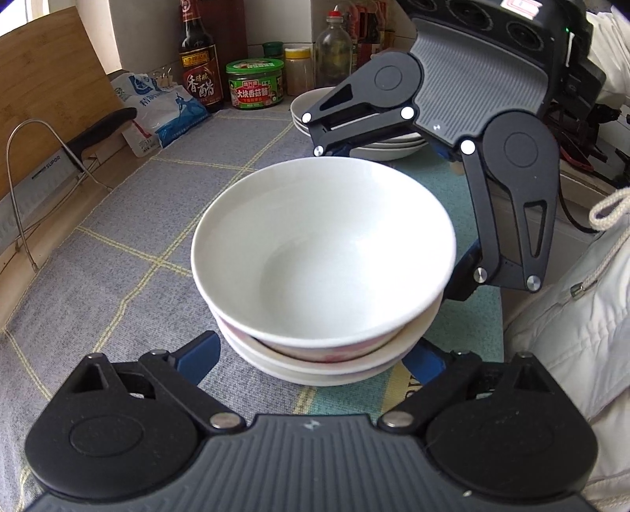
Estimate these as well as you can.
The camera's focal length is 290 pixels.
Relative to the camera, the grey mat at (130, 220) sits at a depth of 26 cm.
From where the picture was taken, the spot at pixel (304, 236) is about 16 cm away.
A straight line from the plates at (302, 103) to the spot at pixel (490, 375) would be 36 cm long.
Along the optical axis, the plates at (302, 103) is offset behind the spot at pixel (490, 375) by 25 cm.
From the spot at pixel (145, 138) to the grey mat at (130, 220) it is 19 cm.
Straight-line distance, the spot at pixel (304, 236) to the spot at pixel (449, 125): 10 cm.
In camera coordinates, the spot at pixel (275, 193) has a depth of 15 cm.
